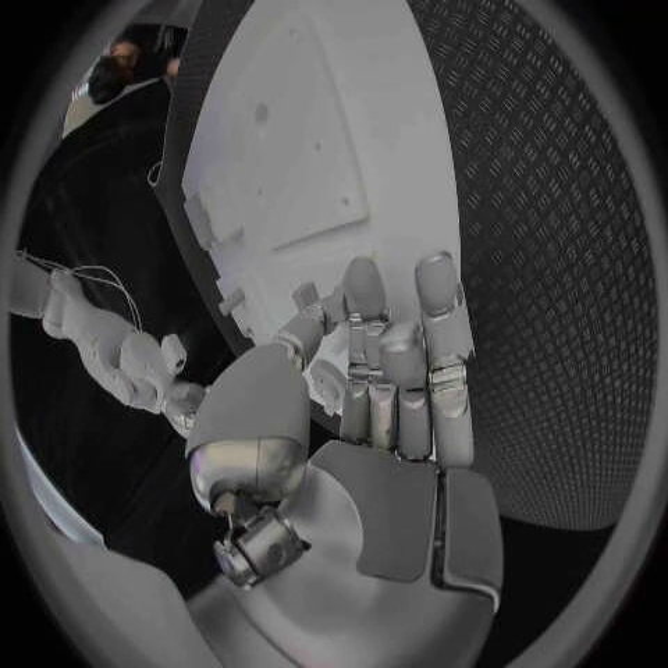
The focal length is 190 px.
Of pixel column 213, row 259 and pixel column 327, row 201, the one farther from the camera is pixel column 213, row 259.
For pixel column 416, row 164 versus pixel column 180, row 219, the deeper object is pixel column 180, row 219.
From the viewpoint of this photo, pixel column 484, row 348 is 104 millimetres away.
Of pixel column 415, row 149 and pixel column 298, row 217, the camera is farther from pixel column 298, row 217.
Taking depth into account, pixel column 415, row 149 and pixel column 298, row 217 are 87 millimetres apart.
